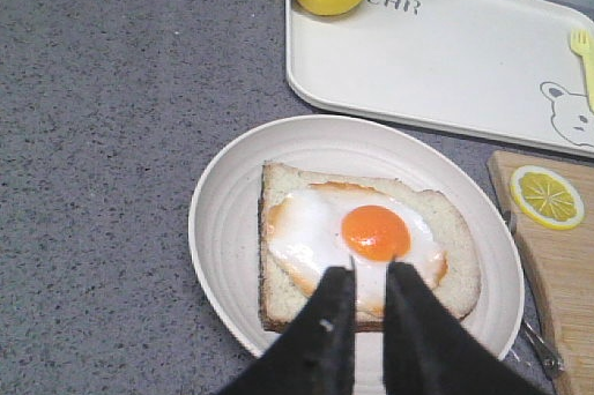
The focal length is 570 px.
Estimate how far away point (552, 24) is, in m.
0.66
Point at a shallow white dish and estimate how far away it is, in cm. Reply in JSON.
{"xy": [325, 143], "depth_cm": 38.8}
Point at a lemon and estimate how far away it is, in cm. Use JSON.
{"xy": [543, 194], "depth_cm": 41.1}
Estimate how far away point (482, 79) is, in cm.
52.7
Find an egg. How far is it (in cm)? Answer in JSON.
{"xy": [327, 224], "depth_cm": 32.1}
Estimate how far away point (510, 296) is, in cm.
33.6
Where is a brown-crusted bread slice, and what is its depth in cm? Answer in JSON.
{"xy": [281, 299], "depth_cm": 29.0}
